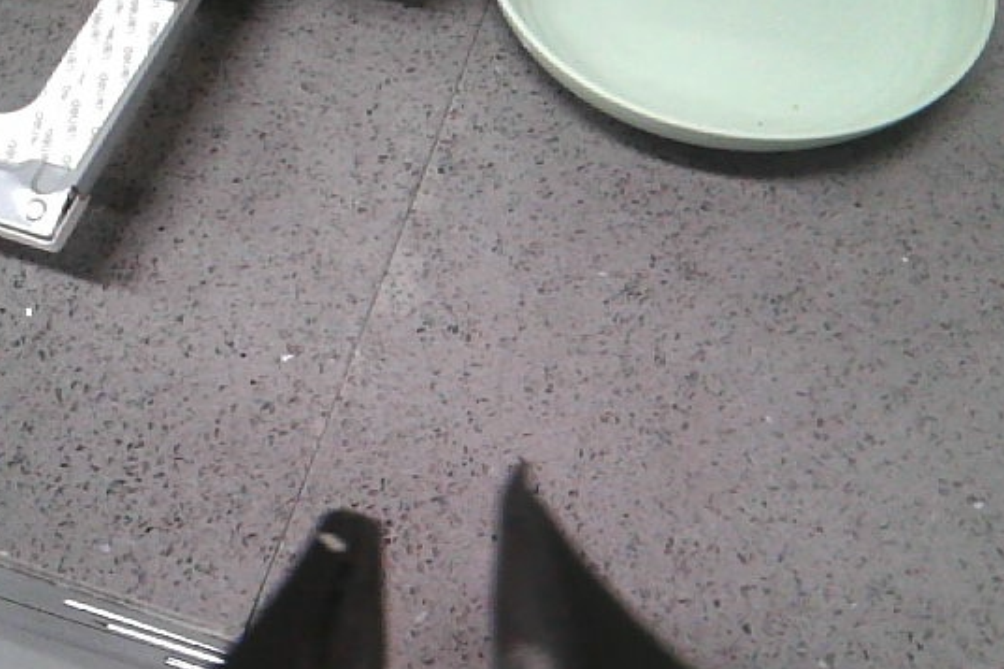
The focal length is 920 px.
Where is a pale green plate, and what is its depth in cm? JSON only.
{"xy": [718, 21], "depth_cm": 37.1}
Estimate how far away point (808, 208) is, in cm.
33.5
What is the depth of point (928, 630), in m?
0.267
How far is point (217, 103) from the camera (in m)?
0.354
